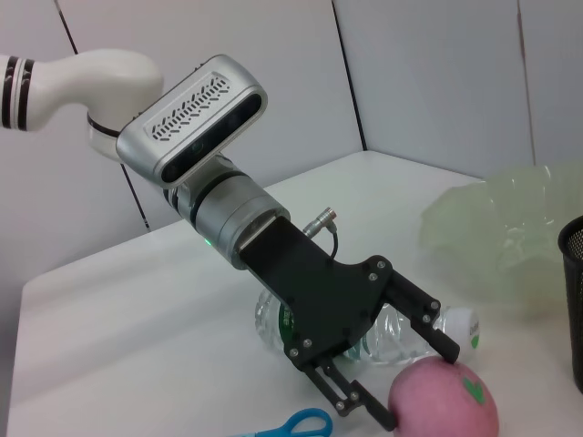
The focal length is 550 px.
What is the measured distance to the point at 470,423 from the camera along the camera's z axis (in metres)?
0.298

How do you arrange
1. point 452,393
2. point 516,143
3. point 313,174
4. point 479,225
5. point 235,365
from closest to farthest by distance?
point 452,393, point 235,365, point 479,225, point 516,143, point 313,174

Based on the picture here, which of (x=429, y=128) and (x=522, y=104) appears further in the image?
(x=429, y=128)

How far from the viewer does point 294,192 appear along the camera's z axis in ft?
2.904

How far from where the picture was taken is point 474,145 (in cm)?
71.8

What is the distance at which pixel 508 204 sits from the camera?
57.1cm

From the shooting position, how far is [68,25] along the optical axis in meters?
0.772

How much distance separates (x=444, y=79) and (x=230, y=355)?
450 millimetres

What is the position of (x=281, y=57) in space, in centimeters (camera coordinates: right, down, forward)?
(-2.7, -26.2, 89.4)

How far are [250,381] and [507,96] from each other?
0.424 metres

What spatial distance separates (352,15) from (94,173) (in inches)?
18.37

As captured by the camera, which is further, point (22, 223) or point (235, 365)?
point (22, 223)

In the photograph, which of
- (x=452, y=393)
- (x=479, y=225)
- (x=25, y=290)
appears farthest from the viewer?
(x=25, y=290)

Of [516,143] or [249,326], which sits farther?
[516,143]

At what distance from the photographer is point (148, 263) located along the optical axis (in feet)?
2.510

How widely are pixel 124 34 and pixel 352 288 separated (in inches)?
24.52

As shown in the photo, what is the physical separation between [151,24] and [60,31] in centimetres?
12.4

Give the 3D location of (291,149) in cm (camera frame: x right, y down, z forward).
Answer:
(-1.0, -12.2, 95.4)

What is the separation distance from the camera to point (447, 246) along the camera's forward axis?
0.534 meters

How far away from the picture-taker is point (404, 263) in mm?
580

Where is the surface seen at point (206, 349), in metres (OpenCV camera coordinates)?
(-0.087, 0.123, 0.527)

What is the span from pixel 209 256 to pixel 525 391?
1.495 ft

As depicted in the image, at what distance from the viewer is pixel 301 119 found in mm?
942
